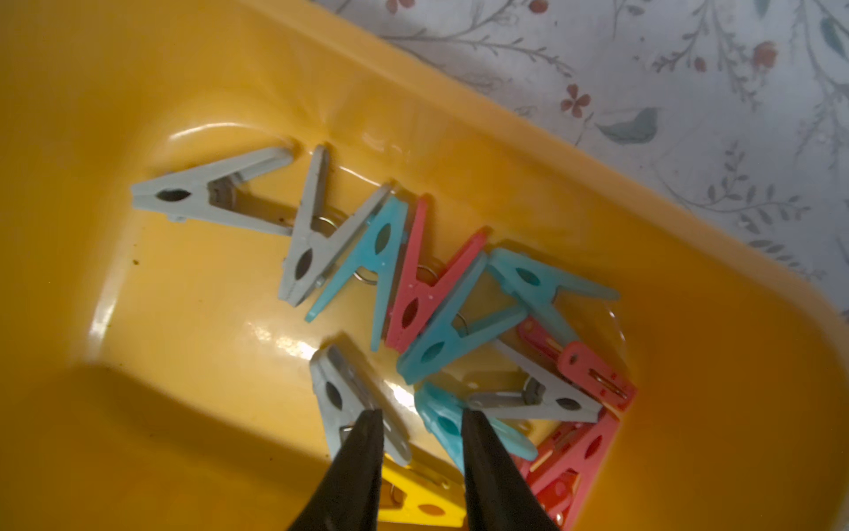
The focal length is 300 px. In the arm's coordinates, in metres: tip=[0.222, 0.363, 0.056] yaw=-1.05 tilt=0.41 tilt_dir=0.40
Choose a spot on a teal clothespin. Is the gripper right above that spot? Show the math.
Teal clothespin: pixel (372, 255)
Where the gripper would land: (419, 386)
Gap right in the image ~ -0.019 m
Gap up in the image ~ 0.051 m
Image right, in the arm's axes = (cos(yaw), sin(yaw)) = (cos(-1.05), sin(-1.05)) = (0.498, -0.867)
Image up, in the arm's axes = (-sin(yaw), cos(yaw)) = (0.867, 0.498)
Move = gap right * image right + gap up * image up = -0.019 * (0.498, -0.867) + 0.051 * (0.867, 0.498) = (0.035, 0.042) m
Goal = tip + move = (0.222, 0.363) + (0.035, 0.042) = (0.257, 0.405) m
Length of the move = sqrt(0.035**2 + 0.042**2) = 0.055 m
Lined up (within 0.02 m)? 0.055 >= 0.02, so no
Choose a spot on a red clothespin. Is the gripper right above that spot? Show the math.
Red clothespin: pixel (582, 366)
Where the gripper would land: (419, 386)
Gap right in the image ~ 0.061 m
Gap up in the image ~ 0.014 m
Image right, in the arm's axes = (cos(yaw), sin(yaw)) = (cos(-1.05), sin(-1.05)) = (0.498, -0.867)
Image up, in the arm's axes = (-sin(yaw), cos(yaw)) = (0.867, 0.498)
Move = gap right * image right + gap up * image up = 0.061 * (0.498, -0.867) + 0.014 * (0.867, 0.498) = (0.043, -0.046) m
Goal = tip + move = (0.222, 0.363) + (0.043, -0.046) = (0.265, 0.317) m
Length of the move = sqrt(0.043**2 + (-0.046)**2) = 0.063 m
Lined up (within 0.02 m)? 0.063 >= 0.02, so no
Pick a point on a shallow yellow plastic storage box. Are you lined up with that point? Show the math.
Shallow yellow plastic storage box: pixel (160, 410)
Where the gripper would land: (419, 386)
Gap right in the image ~ -0.109 m
Gap up in the image ~ -0.010 m
Image right, in the arm's axes = (cos(yaw), sin(yaw)) = (cos(-1.05), sin(-1.05)) = (0.498, -0.867)
Image up, in the arm's axes = (-sin(yaw), cos(yaw)) = (0.867, 0.498)
Move = gap right * image right + gap up * image up = -0.109 * (0.498, -0.867) + (-0.010) * (0.867, 0.498) = (-0.063, 0.090) m
Goal = tip + move = (0.222, 0.363) + (-0.063, 0.090) = (0.159, 0.453) m
Length of the move = sqrt((-0.063)**2 + 0.090**2) = 0.110 m
Lined up (within 0.02 m)? 0.110 >= 0.02, so no
